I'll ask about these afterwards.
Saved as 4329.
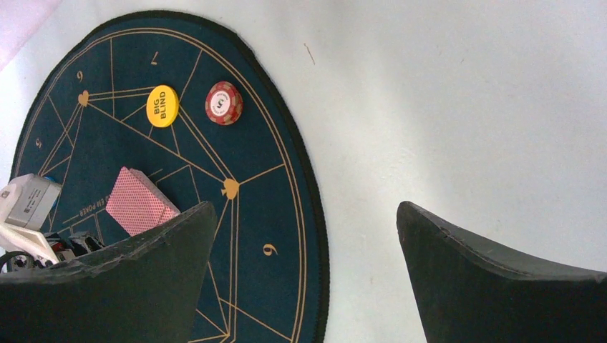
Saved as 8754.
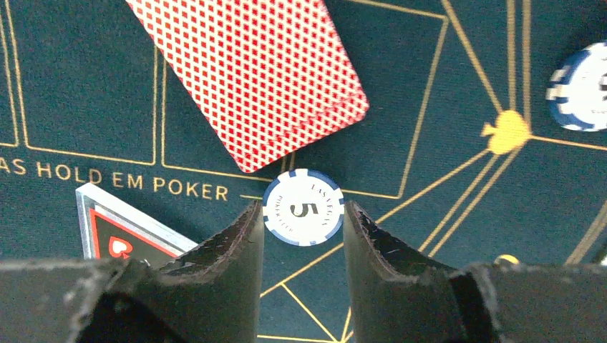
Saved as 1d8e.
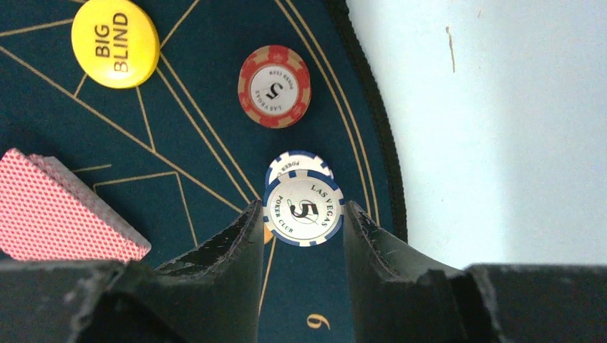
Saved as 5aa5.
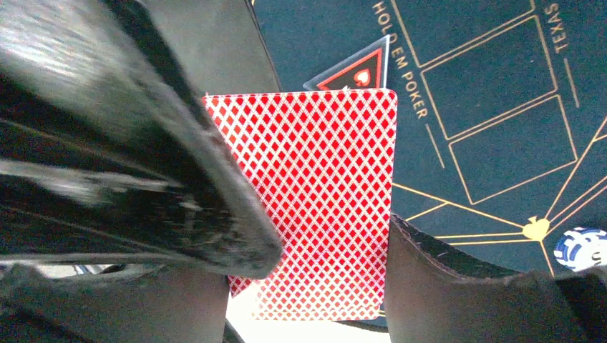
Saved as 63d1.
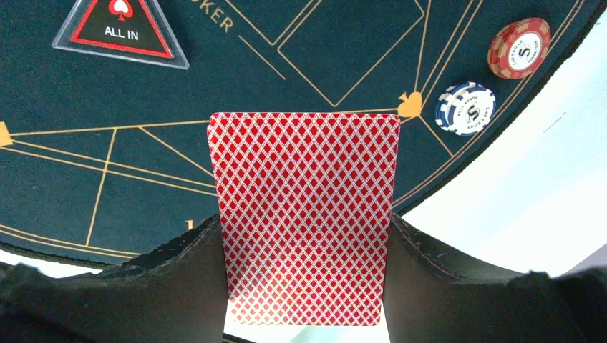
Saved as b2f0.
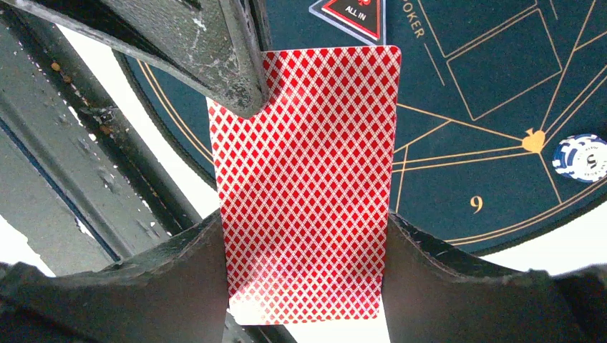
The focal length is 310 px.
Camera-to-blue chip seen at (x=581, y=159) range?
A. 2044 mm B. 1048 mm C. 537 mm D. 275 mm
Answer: D
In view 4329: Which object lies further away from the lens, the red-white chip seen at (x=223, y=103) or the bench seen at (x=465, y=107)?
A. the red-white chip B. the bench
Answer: A
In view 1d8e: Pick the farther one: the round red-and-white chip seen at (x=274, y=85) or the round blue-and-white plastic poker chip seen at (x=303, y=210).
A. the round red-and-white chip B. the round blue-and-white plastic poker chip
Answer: A
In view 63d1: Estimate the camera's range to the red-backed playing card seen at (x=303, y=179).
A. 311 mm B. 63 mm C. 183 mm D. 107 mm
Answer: D
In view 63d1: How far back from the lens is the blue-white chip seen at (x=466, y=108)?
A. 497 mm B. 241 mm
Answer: B
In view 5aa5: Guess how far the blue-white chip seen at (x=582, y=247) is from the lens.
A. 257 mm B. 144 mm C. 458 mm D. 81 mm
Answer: A
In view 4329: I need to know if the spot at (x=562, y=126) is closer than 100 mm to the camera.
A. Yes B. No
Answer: B
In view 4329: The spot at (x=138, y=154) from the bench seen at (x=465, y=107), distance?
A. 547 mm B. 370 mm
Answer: B
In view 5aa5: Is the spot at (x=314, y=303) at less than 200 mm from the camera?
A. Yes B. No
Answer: A
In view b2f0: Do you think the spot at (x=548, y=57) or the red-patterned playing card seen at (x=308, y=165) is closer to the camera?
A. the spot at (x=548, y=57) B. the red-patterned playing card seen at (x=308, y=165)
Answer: B
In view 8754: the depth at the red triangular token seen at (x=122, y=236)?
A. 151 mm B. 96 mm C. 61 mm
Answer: A
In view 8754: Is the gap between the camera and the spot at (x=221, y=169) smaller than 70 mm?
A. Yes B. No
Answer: B
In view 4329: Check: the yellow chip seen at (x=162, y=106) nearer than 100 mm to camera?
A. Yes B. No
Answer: B
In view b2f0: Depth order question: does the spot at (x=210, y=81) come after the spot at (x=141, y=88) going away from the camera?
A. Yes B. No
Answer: B
